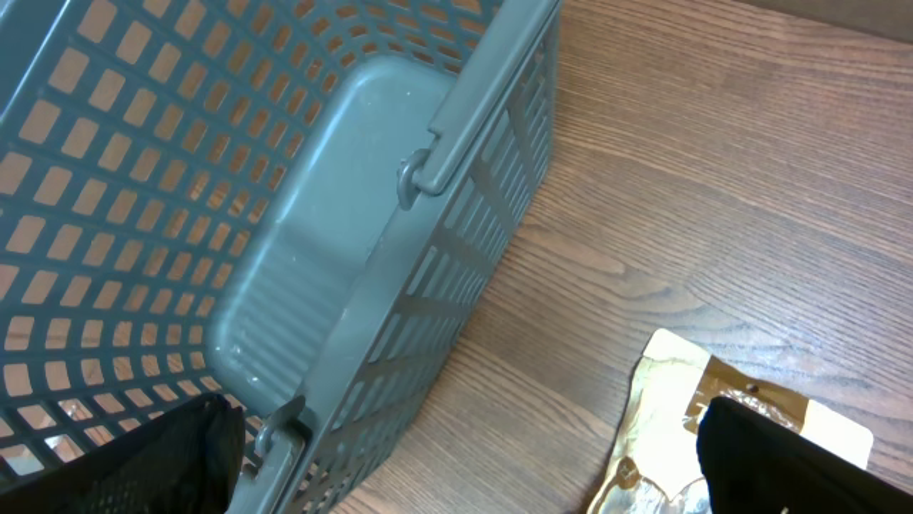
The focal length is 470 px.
What's the approach-axis offset to the gray plastic basket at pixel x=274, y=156 from the fingertips? Answer in metres.
Answer:
0.363 metres.
You're trying to reach the gray plastic basket. Move left or right?
Answer:
Left.
